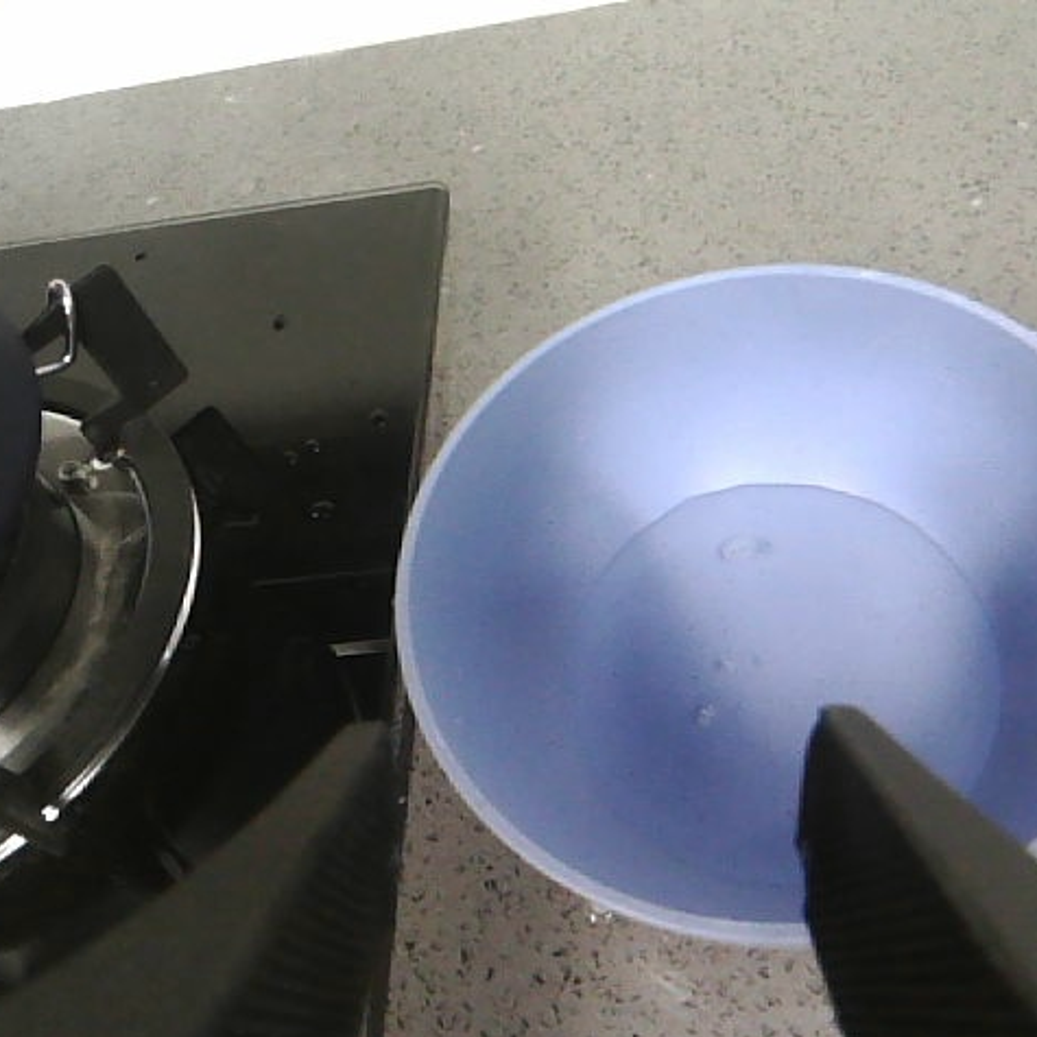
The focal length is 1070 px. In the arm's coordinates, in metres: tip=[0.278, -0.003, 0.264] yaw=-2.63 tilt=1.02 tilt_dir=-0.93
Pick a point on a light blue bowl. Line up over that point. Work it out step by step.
Light blue bowl: pixel (776, 492)
Going straight down, the gripper lands at: (700, 951)
Offset right in the picture ≈ 0.023 m
Offset up in the picture ≈ 0.128 m
Picture right, in the arm's axes = (cos(yaw), sin(yaw)) = (cos(-2.63), sin(-2.63)) = (-0.872, -0.490)
Picture up, in the arm's axes = (-sin(yaw), cos(yaw)) = (0.490, -0.872)
Move = offset right × picture right + offset up × picture up = 0.023 × (-0.872, -0.490) + 0.128 × (0.490, -0.872) = (0.043, -0.123) m
New position = tip + move = (0.278, -0.003) + (0.043, -0.123) = (0.321, -0.126) m
Length of the move = √(0.043² + (-0.123)²) = 0.130 m
Lined up already (within 0.02 m)? 0.130 ≥ 0.02, so no
